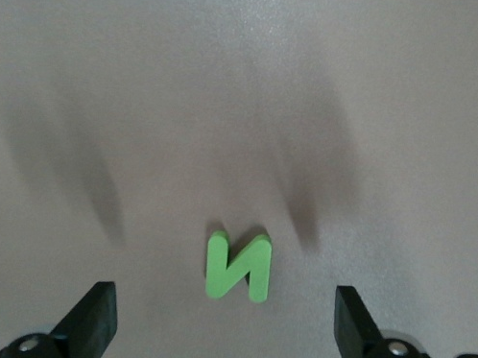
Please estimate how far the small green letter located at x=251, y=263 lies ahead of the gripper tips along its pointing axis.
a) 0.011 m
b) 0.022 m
a
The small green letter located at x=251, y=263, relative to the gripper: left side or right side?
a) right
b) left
a
